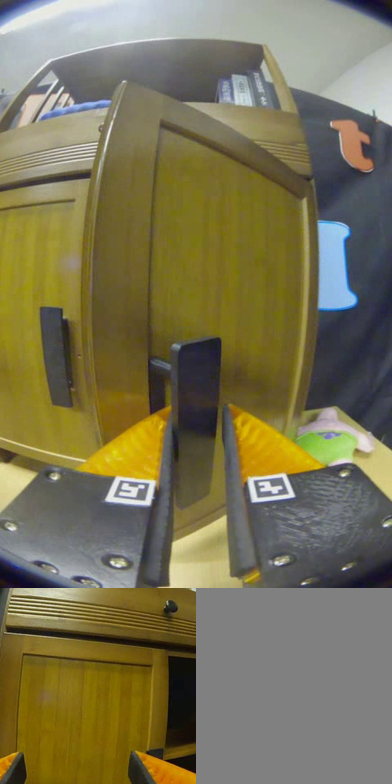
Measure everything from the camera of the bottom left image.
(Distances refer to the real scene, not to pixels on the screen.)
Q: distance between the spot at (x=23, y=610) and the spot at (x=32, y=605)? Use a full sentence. The vector from the spot at (x=23, y=610) to the spot at (x=32, y=605) has a length of 0.02 meters.
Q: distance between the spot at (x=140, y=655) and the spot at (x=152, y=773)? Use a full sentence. The vector from the spot at (x=140, y=655) to the spot at (x=152, y=773) has a length of 0.23 meters.
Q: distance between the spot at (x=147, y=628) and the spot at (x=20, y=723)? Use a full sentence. The vector from the spot at (x=147, y=628) to the spot at (x=20, y=723) has a length of 0.26 meters.
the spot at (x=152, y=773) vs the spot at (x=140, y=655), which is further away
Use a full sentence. Ranking the spot at (x=152, y=773) and the spot at (x=140, y=655) by depth, the farther comes out as the spot at (x=140, y=655).
